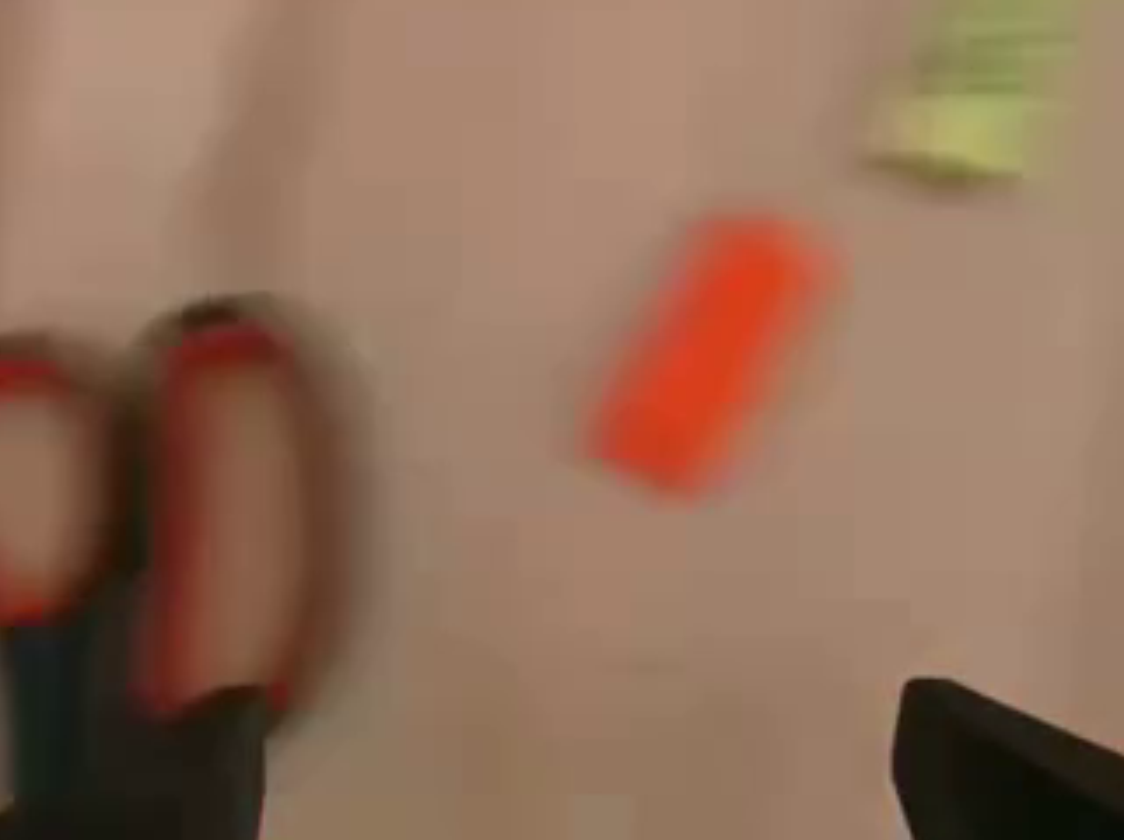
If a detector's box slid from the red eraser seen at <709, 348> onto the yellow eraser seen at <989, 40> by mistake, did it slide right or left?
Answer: Right
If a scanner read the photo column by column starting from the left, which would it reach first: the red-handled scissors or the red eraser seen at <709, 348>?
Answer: The red-handled scissors
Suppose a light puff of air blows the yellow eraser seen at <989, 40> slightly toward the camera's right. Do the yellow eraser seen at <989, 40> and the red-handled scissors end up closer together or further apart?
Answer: Further apart
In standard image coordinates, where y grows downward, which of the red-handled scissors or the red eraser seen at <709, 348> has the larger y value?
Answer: The red-handled scissors
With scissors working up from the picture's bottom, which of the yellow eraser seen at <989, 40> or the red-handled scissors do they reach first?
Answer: The red-handled scissors
